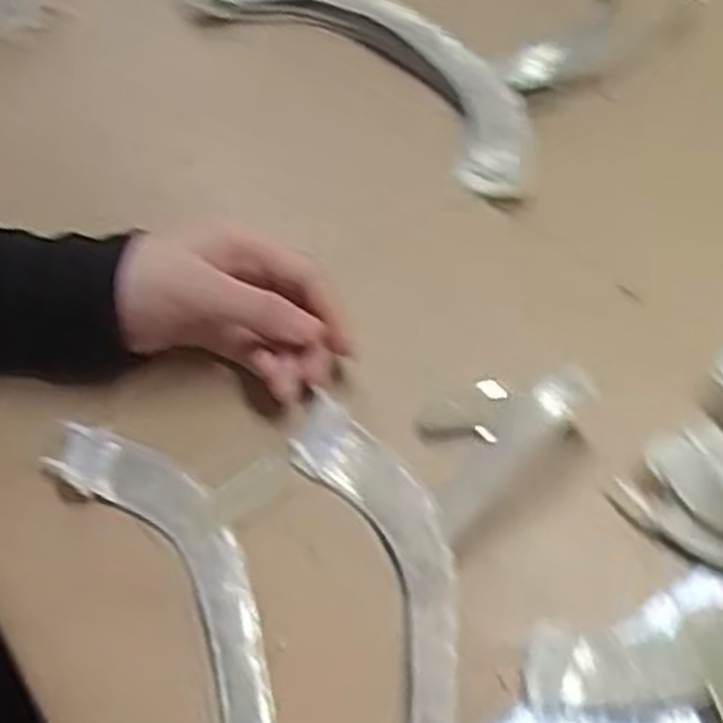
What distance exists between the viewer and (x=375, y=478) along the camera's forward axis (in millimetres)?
429

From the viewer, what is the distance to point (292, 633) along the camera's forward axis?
1.304 ft

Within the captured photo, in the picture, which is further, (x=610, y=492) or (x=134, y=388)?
(x=134, y=388)

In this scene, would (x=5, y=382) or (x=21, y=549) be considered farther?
(x=5, y=382)

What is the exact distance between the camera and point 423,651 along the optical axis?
378 mm

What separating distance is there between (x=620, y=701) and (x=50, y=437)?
0.859ft

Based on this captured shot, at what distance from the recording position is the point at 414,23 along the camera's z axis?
566mm

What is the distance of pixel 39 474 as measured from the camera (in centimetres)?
44.3

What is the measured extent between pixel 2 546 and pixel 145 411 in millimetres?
80

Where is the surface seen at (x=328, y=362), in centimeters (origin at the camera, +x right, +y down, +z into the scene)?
(-1.4, 0.0, 45.4)

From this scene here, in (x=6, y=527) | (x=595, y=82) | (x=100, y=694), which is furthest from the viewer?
(x=595, y=82)

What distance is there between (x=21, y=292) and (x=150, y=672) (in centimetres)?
18.2

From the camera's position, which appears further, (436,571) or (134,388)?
(134,388)

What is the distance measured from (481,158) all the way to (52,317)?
225 millimetres

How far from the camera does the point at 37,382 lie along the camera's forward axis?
0.475 metres

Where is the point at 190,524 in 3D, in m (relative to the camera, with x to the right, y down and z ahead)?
(-0.070, 0.067, 0.424)

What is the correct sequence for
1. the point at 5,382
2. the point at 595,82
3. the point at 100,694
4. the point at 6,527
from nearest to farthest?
the point at 100,694, the point at 6,527, the point at 5,382, the point at 595,82

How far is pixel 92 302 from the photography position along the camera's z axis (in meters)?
0.464

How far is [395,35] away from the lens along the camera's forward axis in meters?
0.574

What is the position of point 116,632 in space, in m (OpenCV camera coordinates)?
(-0.094, 0.105, 0.404)

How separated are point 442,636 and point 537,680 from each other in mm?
39

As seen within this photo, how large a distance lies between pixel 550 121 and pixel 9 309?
297mm

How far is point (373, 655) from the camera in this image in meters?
0.387
